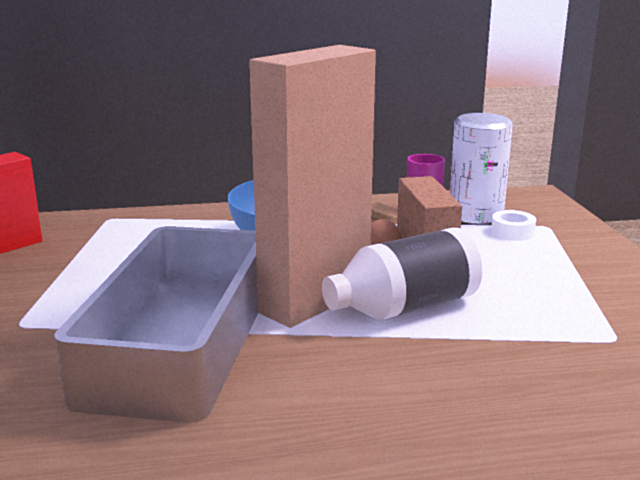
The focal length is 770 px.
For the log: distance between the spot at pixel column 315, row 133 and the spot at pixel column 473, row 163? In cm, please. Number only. 30.6
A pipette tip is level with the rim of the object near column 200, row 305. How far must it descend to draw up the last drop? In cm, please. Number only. 5.2
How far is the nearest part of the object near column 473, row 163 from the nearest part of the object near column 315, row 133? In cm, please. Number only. 21.2
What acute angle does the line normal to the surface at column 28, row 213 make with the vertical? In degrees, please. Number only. 90
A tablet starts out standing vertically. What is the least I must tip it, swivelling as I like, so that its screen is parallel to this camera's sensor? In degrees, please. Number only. 22
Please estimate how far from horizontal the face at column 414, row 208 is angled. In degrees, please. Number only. 90
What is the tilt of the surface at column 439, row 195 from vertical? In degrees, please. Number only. 90
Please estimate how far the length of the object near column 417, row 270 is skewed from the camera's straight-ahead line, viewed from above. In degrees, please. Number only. 62
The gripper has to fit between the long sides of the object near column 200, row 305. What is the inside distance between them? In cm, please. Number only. 9.7
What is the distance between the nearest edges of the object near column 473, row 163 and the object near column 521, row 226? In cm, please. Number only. 0.6
